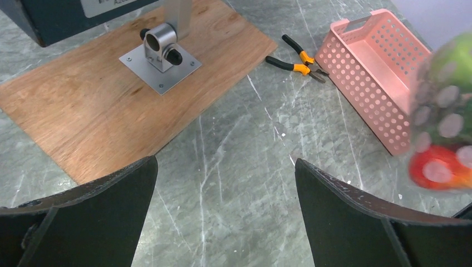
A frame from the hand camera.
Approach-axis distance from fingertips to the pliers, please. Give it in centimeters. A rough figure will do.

35 centimeters

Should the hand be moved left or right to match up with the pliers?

right

